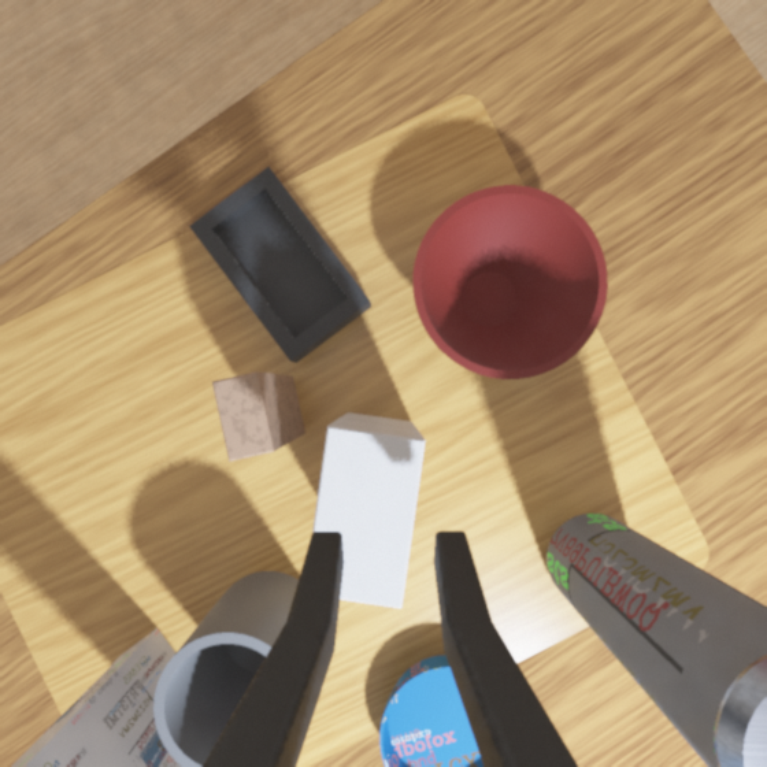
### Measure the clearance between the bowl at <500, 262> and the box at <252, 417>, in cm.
7.6

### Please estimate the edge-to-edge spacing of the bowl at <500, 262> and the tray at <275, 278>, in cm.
3.1

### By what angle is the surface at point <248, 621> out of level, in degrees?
90

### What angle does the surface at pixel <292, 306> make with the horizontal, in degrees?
0

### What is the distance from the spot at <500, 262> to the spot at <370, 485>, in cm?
15.2

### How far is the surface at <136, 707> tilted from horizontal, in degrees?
90

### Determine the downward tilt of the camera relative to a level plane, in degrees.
89

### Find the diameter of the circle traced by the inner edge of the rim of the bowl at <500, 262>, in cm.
8.7

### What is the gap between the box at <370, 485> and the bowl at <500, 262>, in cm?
3.7

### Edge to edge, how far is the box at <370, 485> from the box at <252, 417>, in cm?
2.3

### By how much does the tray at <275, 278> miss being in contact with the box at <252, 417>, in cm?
0.8

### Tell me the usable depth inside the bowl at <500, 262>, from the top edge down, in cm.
4.0

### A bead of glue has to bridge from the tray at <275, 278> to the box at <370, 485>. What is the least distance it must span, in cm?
4.2

